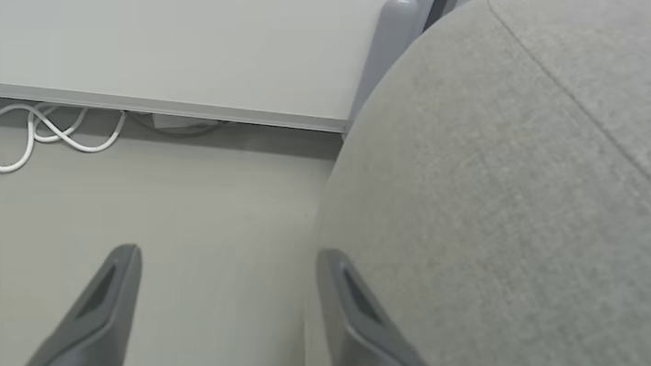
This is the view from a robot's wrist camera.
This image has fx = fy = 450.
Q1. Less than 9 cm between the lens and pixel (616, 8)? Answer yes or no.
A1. No

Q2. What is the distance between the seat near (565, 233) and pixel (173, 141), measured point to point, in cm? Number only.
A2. 60.3

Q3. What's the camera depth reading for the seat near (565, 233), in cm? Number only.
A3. 12.9

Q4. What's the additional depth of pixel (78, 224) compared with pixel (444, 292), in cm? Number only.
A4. 33.5

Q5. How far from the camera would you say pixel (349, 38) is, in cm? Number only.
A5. 56.8

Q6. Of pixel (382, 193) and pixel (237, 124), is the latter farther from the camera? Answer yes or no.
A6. Yes

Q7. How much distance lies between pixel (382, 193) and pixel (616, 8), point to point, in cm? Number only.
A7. 11.5

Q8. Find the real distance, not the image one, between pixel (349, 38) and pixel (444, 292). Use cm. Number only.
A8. 46.3

